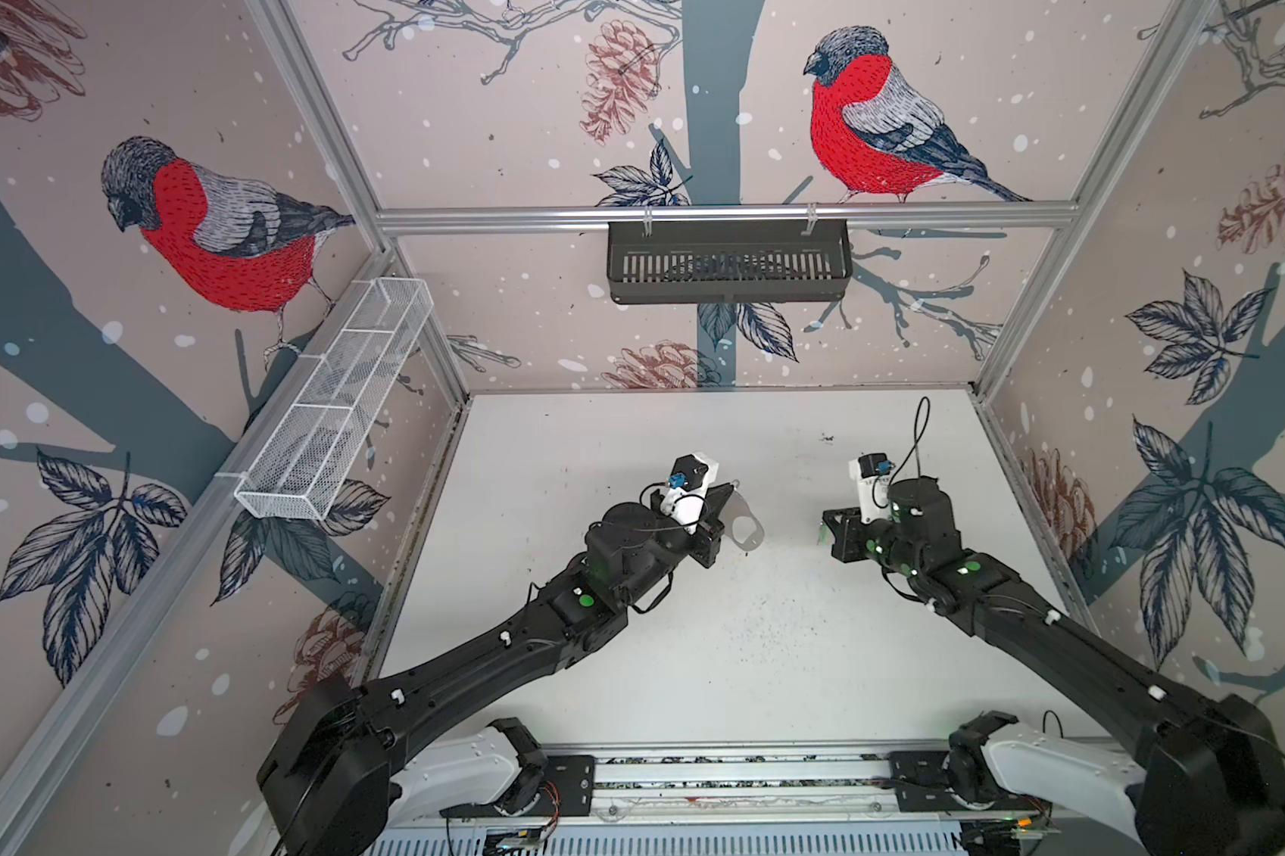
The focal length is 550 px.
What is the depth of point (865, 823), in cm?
71.9
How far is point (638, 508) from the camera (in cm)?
58.3
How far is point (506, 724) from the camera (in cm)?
67.1
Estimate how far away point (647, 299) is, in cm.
95.2
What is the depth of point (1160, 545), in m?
0.79
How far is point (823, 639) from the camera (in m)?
0.89
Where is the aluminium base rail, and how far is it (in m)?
(668, 807), 0.736 m
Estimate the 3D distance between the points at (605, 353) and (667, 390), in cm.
17.0
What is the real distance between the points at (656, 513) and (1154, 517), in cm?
72.3
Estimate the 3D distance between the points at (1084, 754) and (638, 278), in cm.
87.3
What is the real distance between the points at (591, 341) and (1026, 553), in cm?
95.0
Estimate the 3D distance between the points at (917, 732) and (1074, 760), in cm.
28.8
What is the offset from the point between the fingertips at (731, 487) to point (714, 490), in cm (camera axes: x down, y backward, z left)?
0.0, 2.8, 2.3
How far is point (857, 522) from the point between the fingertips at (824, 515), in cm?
10.6
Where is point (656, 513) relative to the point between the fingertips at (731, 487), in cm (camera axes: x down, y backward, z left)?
3.0, 3.3, 9.8
